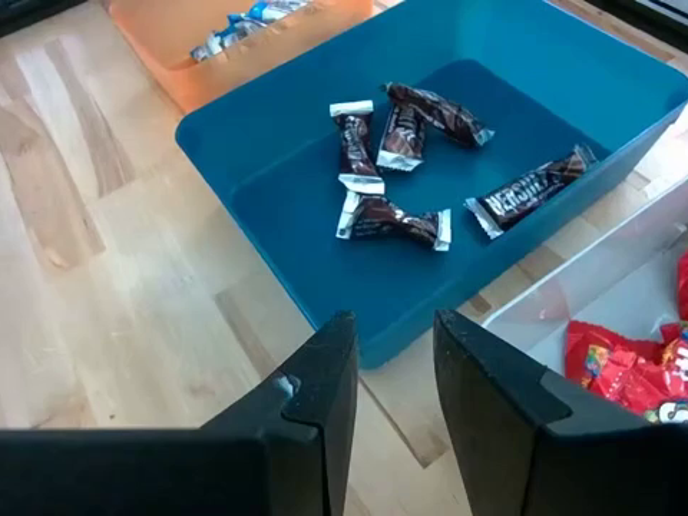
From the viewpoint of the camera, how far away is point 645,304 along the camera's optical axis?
0.828ft

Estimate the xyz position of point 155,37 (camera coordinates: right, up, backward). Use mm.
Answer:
(-159, 187, -399)

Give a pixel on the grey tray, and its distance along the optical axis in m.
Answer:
(551, 307), 0.218 m

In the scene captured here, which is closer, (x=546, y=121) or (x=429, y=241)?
(x=429, y=241)

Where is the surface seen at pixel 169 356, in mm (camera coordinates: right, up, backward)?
(-102, -58, -279)

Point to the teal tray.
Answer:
(337, 307)

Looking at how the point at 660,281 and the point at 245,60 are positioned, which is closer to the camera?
the point at 660,281

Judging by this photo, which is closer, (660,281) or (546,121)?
(660,281)

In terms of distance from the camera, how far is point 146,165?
0.364 meters

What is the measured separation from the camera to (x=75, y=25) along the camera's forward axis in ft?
1.581

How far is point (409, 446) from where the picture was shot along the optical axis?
0.236 m

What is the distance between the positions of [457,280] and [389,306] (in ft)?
0.221

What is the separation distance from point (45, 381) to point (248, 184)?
6.93 inches

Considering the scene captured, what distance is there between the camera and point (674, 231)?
25.3 centimetres

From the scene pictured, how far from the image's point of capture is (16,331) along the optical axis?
0.986 ft

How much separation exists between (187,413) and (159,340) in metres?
0.050

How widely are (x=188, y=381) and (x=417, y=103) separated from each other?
0.233 meters

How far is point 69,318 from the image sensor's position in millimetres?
301

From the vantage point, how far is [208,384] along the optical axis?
26.7 centimetres
